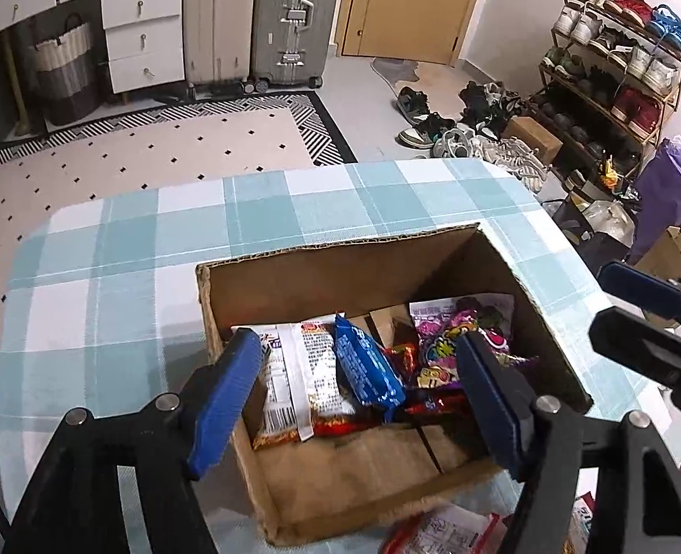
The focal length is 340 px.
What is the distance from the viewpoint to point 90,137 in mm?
1058

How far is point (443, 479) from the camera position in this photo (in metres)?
0.188

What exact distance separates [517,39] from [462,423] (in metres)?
2.328

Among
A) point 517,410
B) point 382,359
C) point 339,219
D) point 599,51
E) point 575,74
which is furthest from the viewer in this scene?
point 575,74

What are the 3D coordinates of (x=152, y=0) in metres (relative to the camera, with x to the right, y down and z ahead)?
(-0.767, -1.043, 0.846)

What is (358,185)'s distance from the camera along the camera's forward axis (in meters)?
0.400

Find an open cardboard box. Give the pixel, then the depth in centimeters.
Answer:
(346, 274), 23.2 centimeters

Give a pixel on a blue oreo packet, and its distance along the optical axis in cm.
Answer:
[368, 369], 21.1 cm

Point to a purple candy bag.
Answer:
(451, 341)

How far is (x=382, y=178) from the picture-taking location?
0.414m

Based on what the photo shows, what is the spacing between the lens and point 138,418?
71mm

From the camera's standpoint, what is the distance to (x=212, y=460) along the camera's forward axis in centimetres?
7.3

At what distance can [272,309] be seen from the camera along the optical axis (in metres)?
0.238

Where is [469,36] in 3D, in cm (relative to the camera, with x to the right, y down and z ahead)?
(92.9, -173.0, 190.0)

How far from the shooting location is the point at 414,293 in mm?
285

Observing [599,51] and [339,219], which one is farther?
[599,51]

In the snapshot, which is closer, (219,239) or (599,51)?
(219,239)

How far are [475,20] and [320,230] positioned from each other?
2476 millimetres

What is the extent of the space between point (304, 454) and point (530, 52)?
2310mm

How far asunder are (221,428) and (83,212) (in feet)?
1.236
